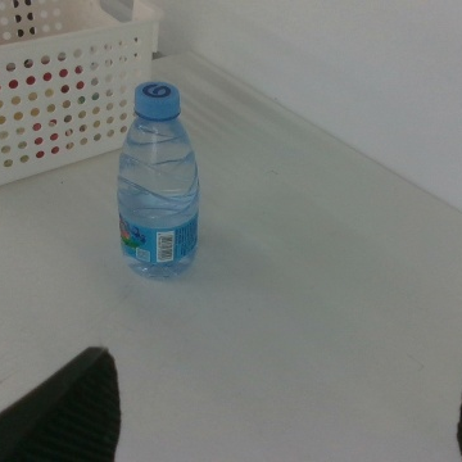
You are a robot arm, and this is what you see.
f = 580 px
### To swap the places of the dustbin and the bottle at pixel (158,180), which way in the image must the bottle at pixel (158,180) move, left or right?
Left

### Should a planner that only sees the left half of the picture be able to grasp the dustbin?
Yes

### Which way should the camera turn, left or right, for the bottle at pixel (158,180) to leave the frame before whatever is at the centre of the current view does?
Right

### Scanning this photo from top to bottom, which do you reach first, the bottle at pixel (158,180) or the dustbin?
The dustbin

